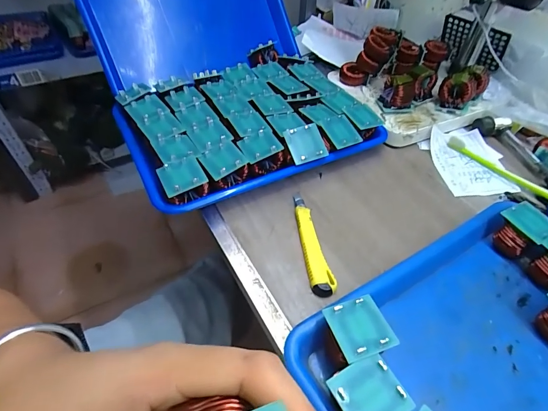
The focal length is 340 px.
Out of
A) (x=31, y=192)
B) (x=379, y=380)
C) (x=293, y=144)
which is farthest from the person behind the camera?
(x=31, y=192)

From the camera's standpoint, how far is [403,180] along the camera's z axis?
45.1 cm

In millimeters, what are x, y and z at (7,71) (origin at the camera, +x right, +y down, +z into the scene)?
(-850, -428, 1124)

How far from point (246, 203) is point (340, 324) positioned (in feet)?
0.657

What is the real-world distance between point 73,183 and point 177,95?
1.177 metres

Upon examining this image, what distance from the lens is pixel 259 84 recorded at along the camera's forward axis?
528 mm

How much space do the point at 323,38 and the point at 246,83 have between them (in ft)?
0.676

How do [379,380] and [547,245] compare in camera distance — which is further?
[547,245]

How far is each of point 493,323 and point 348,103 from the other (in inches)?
12.90

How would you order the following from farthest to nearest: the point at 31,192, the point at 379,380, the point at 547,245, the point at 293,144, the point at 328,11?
the point at 31,192, the point at 328,11, the point at 293,144, the point at 547,245, the point at 379,380

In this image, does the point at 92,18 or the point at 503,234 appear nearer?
the point at 503,234

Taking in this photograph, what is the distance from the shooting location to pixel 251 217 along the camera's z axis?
1.349 ft

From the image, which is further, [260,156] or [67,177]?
[67,177]

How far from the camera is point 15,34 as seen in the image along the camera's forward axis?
1.213 m

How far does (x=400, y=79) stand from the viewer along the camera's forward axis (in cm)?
49.6

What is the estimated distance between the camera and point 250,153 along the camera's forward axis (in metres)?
0.414

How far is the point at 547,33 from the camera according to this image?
0.551m

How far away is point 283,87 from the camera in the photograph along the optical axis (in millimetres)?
521

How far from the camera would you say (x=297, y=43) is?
0.775 metres

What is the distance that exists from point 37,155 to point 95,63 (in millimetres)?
456

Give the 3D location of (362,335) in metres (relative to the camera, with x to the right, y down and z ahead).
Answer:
(0.069, 0.101, 0.262)

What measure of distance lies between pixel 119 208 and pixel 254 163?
123.6 centimetres

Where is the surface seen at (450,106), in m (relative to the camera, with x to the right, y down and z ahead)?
(0.274, -0.153, 0.521)
